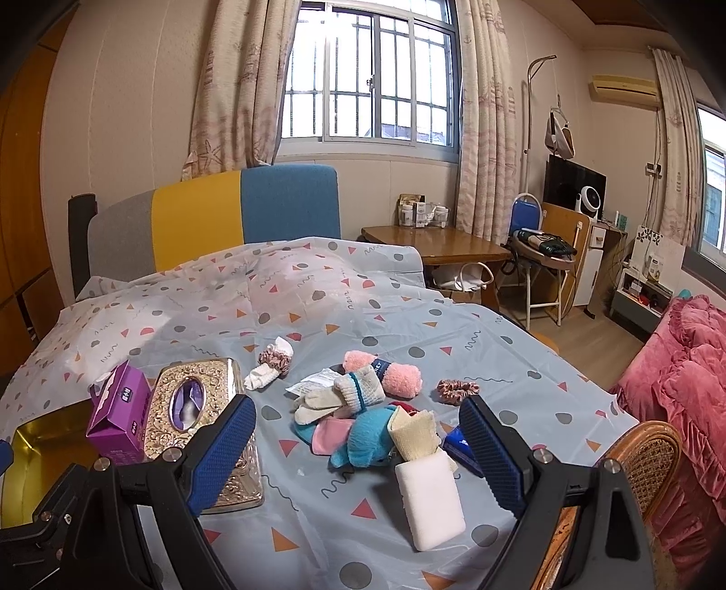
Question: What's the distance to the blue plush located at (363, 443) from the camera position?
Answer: 274 millimeters

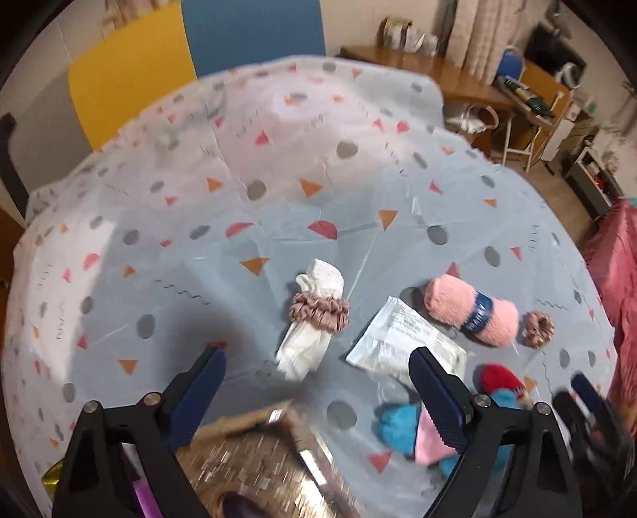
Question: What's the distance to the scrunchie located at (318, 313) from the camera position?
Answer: 216 millimeters

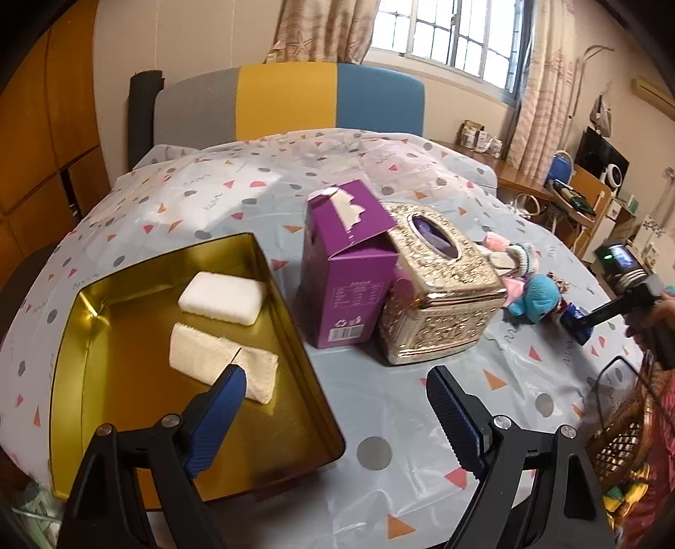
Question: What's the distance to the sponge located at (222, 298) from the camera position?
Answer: 270 millimeters

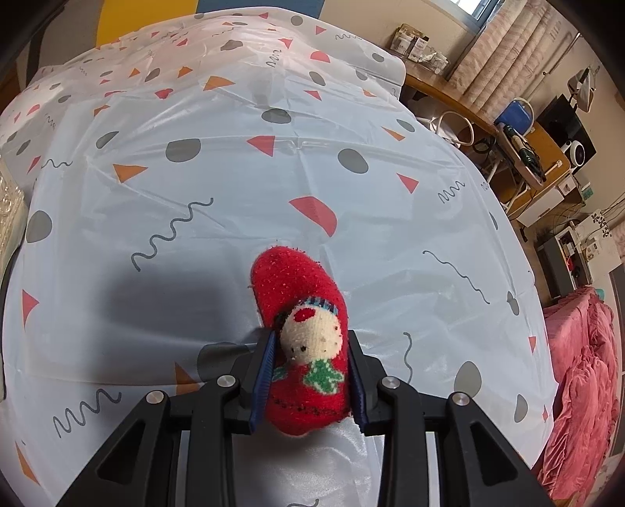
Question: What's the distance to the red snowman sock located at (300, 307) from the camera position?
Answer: 105 millimeters

